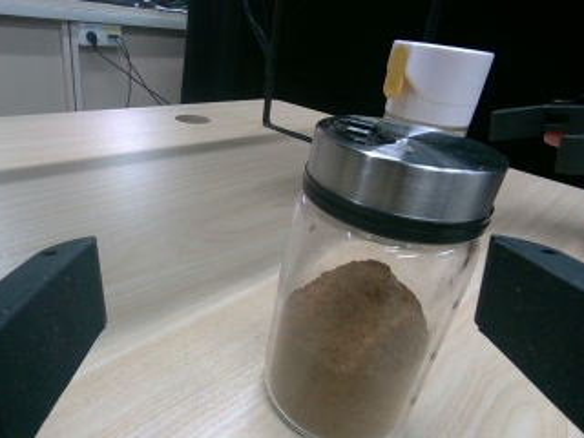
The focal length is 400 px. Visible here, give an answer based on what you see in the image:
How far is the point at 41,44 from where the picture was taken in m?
1.302

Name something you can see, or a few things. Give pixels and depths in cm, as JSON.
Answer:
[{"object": "jar", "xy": [380, 302], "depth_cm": 12.5}]

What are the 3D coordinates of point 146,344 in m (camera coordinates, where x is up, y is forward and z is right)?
(-0.059, 0.180, -0.068)

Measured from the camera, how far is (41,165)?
1.128ft

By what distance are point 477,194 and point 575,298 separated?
0.142 ft

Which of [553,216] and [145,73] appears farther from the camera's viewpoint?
[145,73]

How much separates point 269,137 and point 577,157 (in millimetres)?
336

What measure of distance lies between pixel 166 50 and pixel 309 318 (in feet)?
5.918

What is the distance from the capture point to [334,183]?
11.9 centimetres

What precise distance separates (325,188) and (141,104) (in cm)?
176.5

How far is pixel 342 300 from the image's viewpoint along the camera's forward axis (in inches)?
5.07

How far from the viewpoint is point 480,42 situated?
952 mm

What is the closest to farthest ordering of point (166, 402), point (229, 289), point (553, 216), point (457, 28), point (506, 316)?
point (506, 316) → point (166, 402) → point (229, 289) → point (553, 216) → point (457, 28)

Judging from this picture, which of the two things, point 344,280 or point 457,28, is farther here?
point 457,28

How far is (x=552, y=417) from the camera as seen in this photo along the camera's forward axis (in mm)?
188

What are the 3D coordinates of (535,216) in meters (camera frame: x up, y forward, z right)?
(0.003, 0.423, 0.244)

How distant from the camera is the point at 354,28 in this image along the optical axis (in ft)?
3.821

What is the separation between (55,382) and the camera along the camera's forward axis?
6.8 cm
